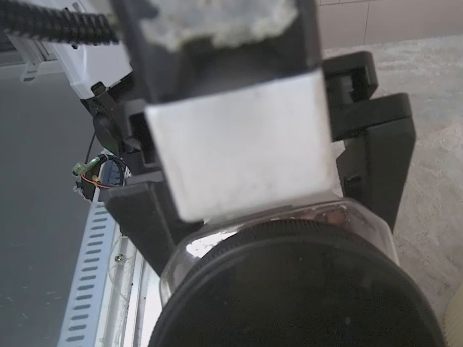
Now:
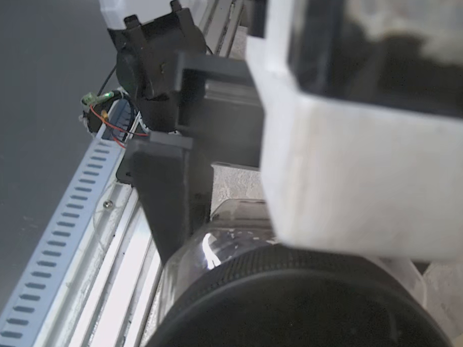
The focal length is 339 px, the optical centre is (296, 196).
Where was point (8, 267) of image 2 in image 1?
[43, 341]
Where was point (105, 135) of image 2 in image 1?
[101, 197]
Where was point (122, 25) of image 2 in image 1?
[90, 93]
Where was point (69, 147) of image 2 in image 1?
[70, 217]
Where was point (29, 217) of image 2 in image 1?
[50, 291]
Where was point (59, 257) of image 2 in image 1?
[87, 318]
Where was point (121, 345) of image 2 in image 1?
out of view
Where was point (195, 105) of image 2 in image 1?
moved
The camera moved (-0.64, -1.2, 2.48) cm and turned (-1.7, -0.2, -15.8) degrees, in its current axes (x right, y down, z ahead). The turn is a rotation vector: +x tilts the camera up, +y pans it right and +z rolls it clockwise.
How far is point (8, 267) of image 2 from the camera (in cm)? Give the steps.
In image 1: (43, 341)
Lens distortion: small, but non-square pixels can throw off triangulation
Depth by eye ≈ 34.8 cm
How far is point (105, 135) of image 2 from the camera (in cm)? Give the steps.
In image 1: (101, 197)
Lens distortion: small
Without the rotation = (101, 197) rotated by (1.7, 0.2, 15.8) degrees = (111, 134)
Parallax in x = 111 - 105 = 6 px, too small to triangulate
Depth by eye ≈ 44.7 cm
